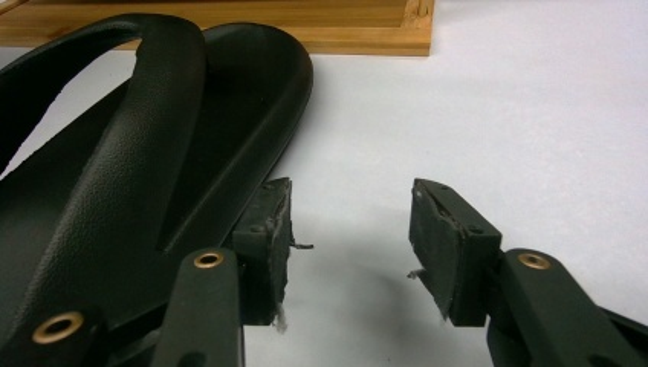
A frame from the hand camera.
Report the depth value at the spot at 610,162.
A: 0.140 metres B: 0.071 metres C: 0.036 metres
A
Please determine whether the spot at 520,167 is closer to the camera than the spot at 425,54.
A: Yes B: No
A
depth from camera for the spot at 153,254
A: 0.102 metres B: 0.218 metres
A
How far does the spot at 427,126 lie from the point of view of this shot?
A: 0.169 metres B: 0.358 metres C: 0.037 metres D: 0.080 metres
A
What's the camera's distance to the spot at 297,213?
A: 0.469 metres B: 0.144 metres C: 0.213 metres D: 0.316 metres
B
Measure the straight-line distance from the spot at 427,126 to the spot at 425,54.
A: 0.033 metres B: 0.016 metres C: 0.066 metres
C
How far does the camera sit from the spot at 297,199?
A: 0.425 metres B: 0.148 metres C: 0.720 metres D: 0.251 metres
B
